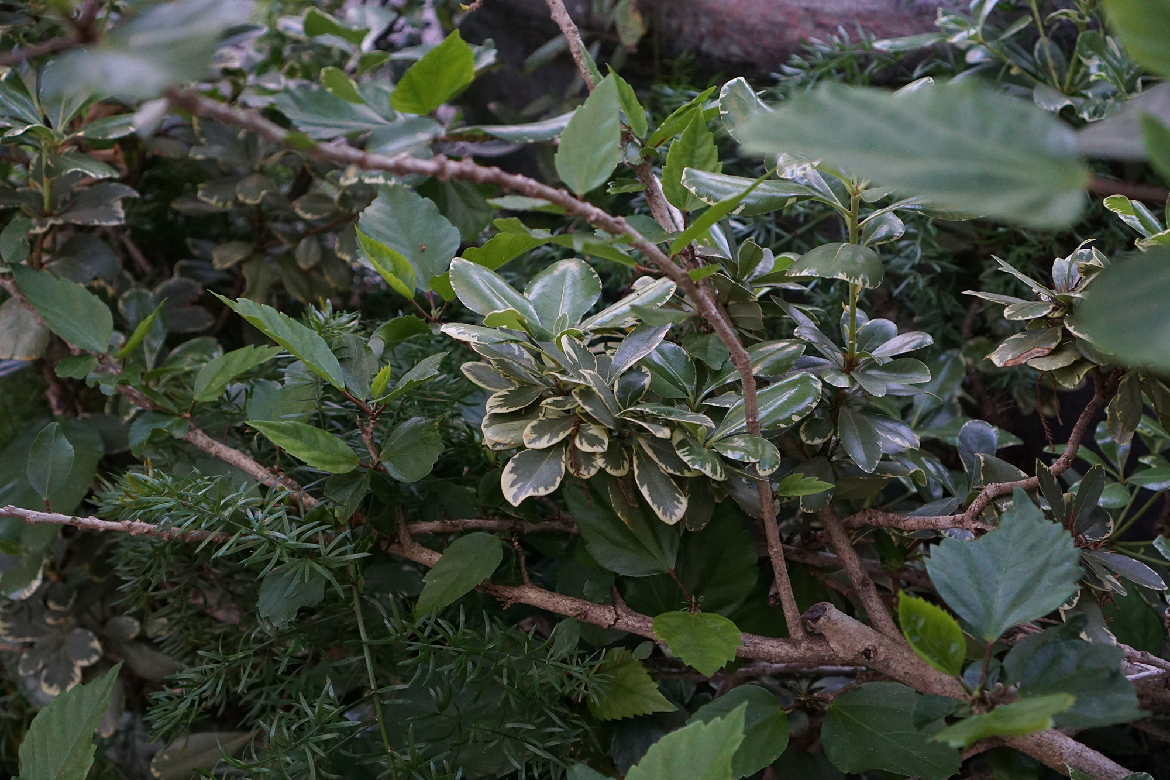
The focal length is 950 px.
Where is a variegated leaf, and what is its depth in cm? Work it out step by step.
Location: (659, 488)
Endpoints: (634, 450), (678, 520)
Size in the image = √((678 - 634)² + (520 - 450)²) = 83 px
Real size ≈ 3.9 cm
Distance = focal length · real size / size in the image = 950 · 3.9 / 83 = 44.6 cm
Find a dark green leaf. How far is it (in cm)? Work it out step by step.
Location: (1007, 570)
Endpoints: (943, 597), (1072, 543)
Size in the image = √((1072 - 943)² + (597 - 543)²) = 140 px
Real size ≈ 5.8 cm
Distance = focal length · real size / size in the image = 950 · 5.8 / 140 = 39.4 cm
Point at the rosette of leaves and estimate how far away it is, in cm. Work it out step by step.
Location: (612, 389)
Endpoints: (443, 329), (777, 452)
Size in the image = √((777 - 443)² + (452 - 329)²) = 356 px
Real size ≈ 17.3 cm
Distance = focal length · real size / size in the image = 950 · 17.3 / 356 = 46.2 cm
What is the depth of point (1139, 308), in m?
0.264
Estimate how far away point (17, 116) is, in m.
0.606
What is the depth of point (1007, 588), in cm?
39.1
